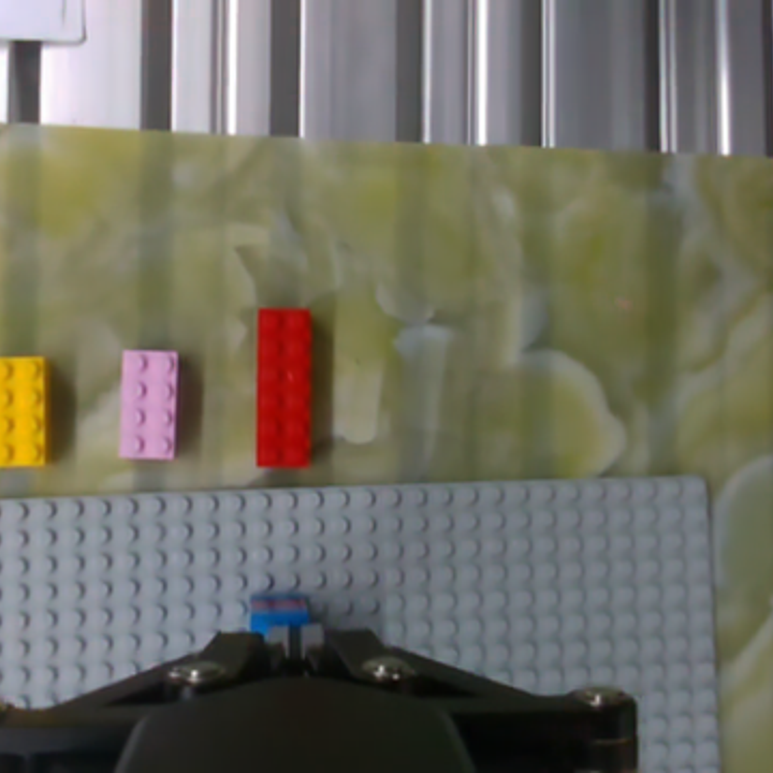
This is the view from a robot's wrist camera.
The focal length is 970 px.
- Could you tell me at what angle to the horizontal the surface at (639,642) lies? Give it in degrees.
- Around 1°.
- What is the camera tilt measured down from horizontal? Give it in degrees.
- Around 81°.
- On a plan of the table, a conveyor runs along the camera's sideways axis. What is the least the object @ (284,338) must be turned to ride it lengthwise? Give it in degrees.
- Around 89°.
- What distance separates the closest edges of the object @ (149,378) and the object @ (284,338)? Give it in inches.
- Around 0.9 inches.
